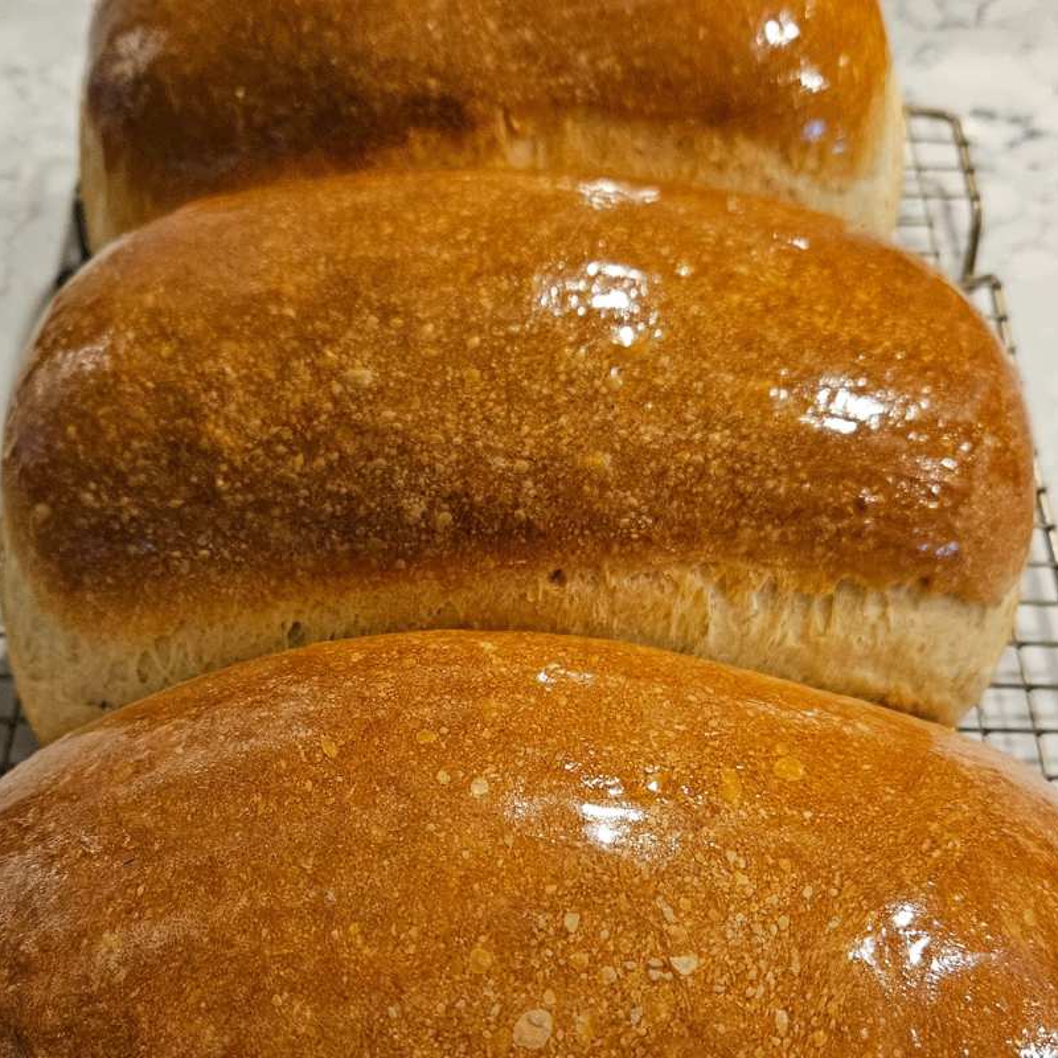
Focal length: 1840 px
[request] Guess how far the baked bread at (508, 443) is from the lens. (Unit: cm) Round it. Answer in a sentence.
[reply] The estimated depth of the baked bread at (508, 443) from the camera is 40 centimeters.
[request] From point (263, 303), how far is the baked bread at (508, 443)? (Unit: cm) Round it. Answer in a sentence.
[reply] The distance from point (263, 303) to the baked bread at (508, 443) is 7 centimeters.
[request] Range to point (263, 303)? (Unit: cm) Round it. Answer in a sentence.
[reply] Point (263, 303) has a depth from the camera of 41 centimeters.
[request] please estimate depth for point (357, 39)
(Unit: cm) Round it. Answer in a sentence.
[reply] Along the camera's viewing axis, point (357, 39) is 46 centimeters out.
